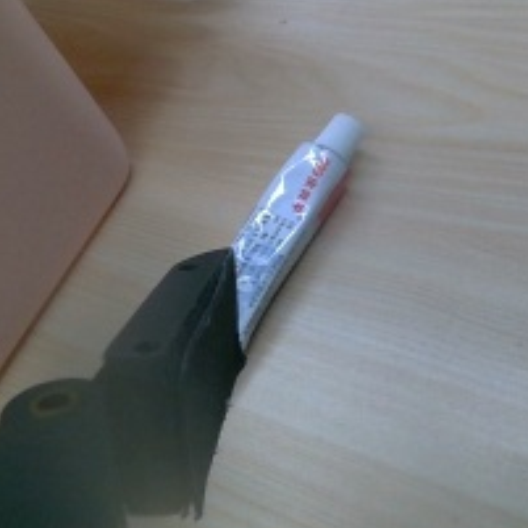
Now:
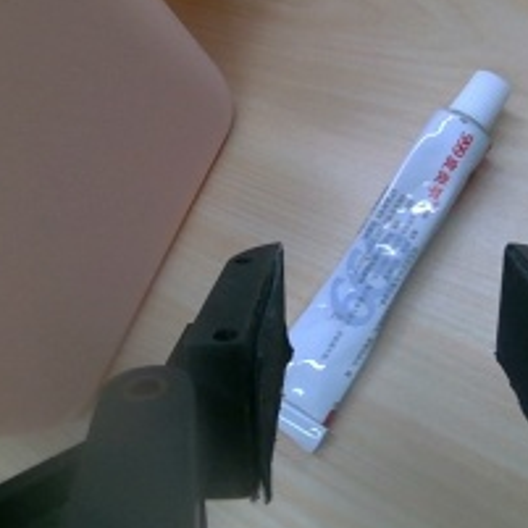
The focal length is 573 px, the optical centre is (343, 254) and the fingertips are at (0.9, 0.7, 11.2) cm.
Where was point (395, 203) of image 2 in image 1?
[263, 219]
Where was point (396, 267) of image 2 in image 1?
[266, 277]
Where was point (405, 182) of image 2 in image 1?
[273, 201]
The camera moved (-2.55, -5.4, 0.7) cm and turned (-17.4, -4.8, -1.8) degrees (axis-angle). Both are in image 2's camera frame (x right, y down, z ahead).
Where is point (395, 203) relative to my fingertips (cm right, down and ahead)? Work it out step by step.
Match in image 1: (263, 219)
Lens distortion: small
Corrected for the turn = (263, 219) rotated by (17.4, 4.8, 1.8) degrees = (312, 34)
Shift in y = 34 - 203 = -169 px
Pixels from centre = 34 - 254 = -220 px
Depth = (focal length * move down - pixels from centre * move ahead) / shift = (573 * (-5.4) - (-220) * 0.7) / (-169) = (-3094.2 - (-154)) / (-169) = -2940.2 / (-169) = 17.4 cm
Right of the camera = (x - centre x) * depth / focal length = (395 - 343) * 17.4 / 573 = 1.6 cm
Down from the camera = (y - centre y) * depth / focal length = (203 - 254) * 17.4 / 573 = -1.5 cm
Offset = (right, down, depth) - fingertips = (1.6, -1.5, 17.4) - (0.9, 0.7, 11.2) = (0.7, -2.2, 6.2) cm
Between the fingers? no
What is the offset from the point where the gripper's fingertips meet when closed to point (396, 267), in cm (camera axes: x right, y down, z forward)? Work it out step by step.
Match in image 1: (266, 277)
Lens distortion: small
Corrected for the turn = (266, 277) rotated by (17.4, 4.8, 1.8) degrees = (315, 98)
Shift in y = 98 - 267 = -169 px
Pixels from centre = 98 - 254 = -156 px
Depth = (focal length * move down - pixels from centre * move ahead) / shift = (573 * (-5.4) - (-156) * 0.7) / (-169) = (-3094.2 - (-109.2)) / (-169) = -2985 / (-169) = 17.7 cm
Right of the camera = (x - centre x) * depth / focal length = (396 - 343) * 17.7 / 573 = 1.6 cm
Down from the camera = (y - centre y) * depth / focal length = (267 - 254) * 17.7 / 573 = 0.4 cm
Offset = (right, down, depth) - fingertips = (1.6, 0.4, 17.7) - (0.9, 0.7, 11.2) = (0.7, -0.3, 6.5) cm
Between the fingers? no
